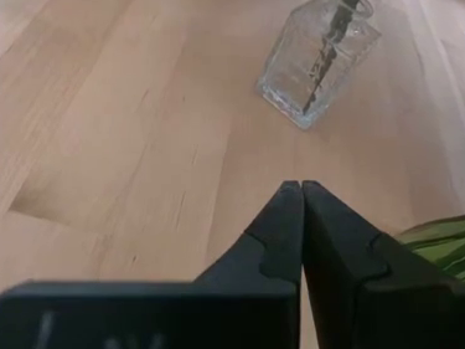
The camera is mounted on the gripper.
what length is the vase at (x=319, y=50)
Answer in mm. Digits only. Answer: 83
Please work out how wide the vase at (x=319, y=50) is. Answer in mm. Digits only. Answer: 52
